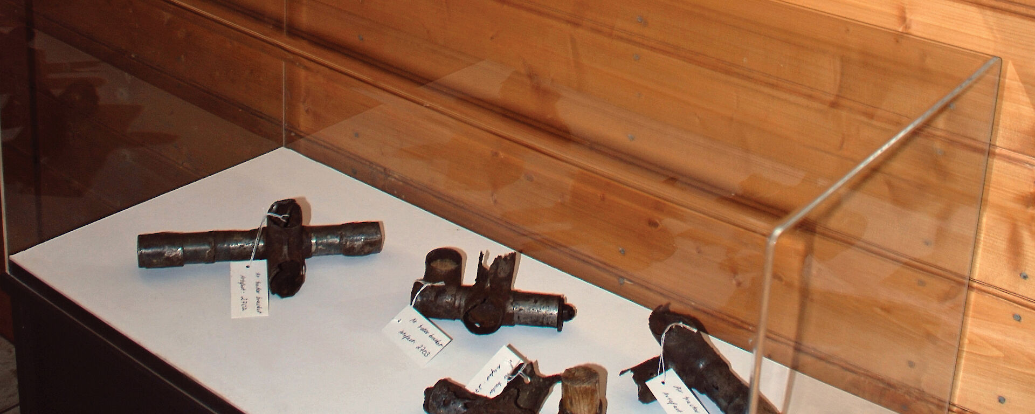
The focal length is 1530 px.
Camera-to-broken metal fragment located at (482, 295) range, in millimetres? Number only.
1169
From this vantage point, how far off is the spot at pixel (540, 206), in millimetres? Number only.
1173
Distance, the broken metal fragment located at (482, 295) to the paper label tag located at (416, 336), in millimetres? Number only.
59
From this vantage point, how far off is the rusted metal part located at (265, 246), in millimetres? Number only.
1226
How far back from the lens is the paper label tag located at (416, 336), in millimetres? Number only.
1170
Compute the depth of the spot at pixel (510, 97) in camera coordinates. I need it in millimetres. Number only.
1106
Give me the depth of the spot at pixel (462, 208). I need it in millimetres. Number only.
1279
